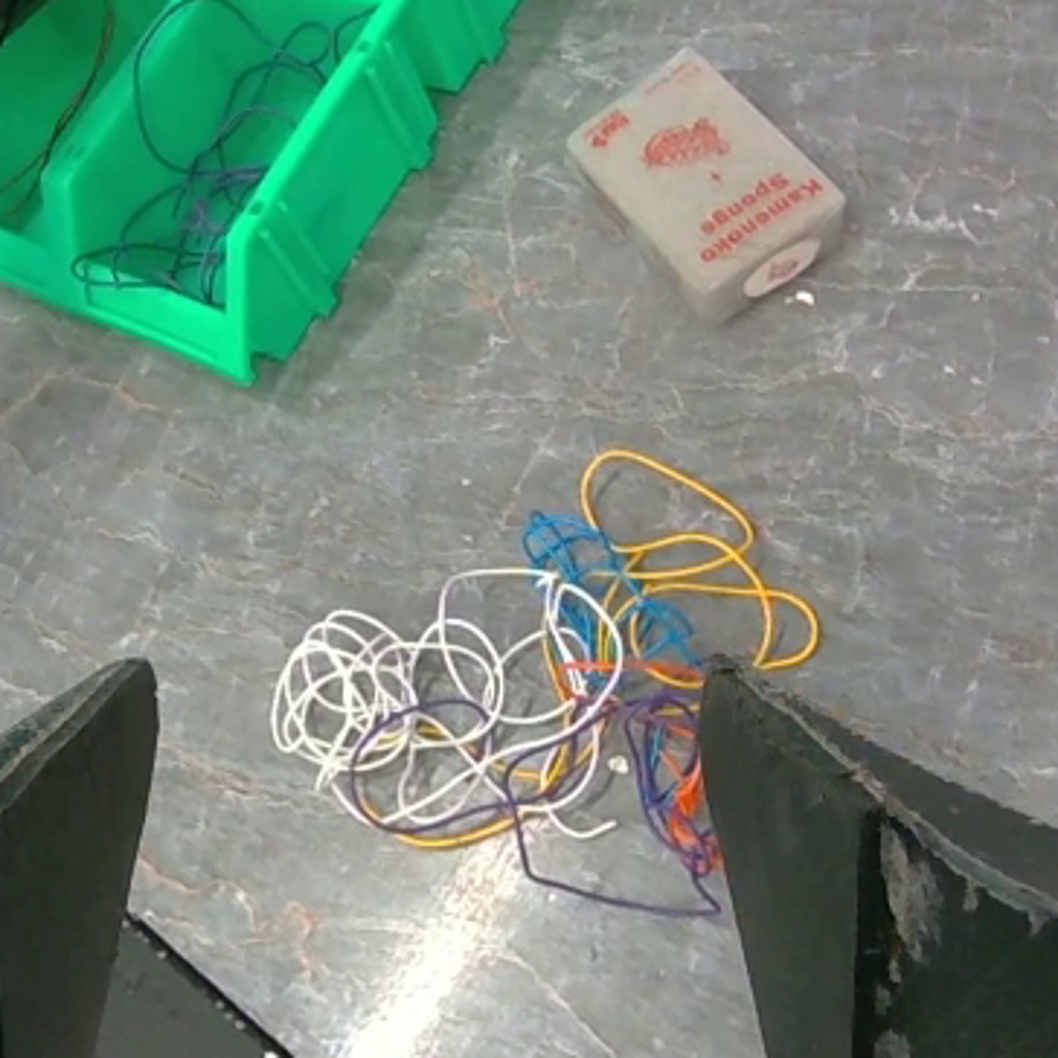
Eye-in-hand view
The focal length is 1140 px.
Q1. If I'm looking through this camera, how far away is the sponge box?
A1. Somewhere near 454 mm.

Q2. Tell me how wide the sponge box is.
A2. roughly 72 mm

